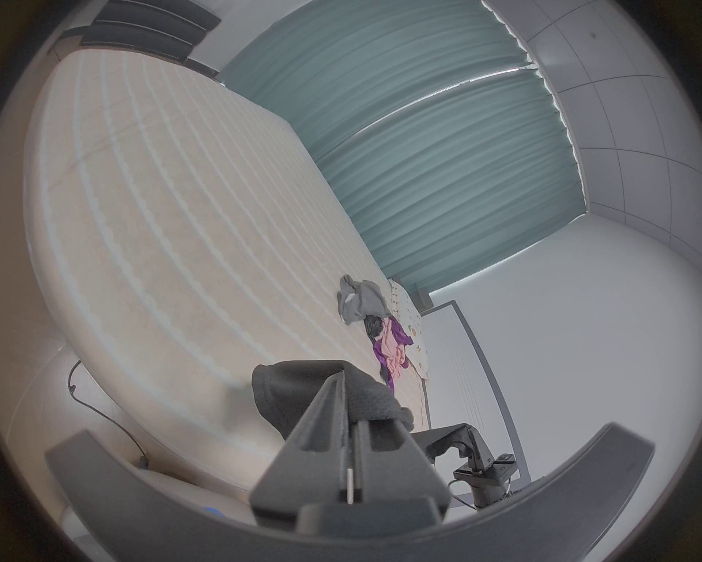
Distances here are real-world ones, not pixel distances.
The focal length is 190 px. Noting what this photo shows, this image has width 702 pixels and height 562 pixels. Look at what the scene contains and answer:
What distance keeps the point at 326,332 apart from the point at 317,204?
0.65 meters

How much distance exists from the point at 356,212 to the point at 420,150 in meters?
0.79

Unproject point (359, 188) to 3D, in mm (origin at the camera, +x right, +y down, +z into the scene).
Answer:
(87, -820, 1584)

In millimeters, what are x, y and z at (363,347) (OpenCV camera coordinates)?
(52, 241, 671)

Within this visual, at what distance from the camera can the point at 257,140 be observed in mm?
601

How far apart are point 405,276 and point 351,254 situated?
1.09 metres

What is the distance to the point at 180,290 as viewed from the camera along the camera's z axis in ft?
0.72

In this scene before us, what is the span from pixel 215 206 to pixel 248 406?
38.3 centimetres

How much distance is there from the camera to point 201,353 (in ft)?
0.70

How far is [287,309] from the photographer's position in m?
0.41

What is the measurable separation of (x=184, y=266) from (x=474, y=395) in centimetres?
132.0

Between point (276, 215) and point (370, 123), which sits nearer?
point (276, 215)

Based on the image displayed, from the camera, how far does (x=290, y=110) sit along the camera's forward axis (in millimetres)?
1309

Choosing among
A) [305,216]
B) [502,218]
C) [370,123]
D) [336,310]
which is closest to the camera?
[336,310]

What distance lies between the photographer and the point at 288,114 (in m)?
1.33

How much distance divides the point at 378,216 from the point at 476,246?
3.340 feet

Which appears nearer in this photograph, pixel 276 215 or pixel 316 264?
pixel 276 215

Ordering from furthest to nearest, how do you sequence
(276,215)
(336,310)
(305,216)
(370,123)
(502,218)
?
1. (502,218)
2. (370,123)
3. (305,216)
4. (336,310)
5. (276,215)

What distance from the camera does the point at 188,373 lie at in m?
0.19

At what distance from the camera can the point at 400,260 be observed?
185.4cm

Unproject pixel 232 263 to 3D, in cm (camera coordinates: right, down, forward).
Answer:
(-22.4, -3.3, 32.8)

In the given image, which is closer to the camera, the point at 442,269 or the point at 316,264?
the point at 316,264

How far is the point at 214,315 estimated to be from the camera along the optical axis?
0.26 meters
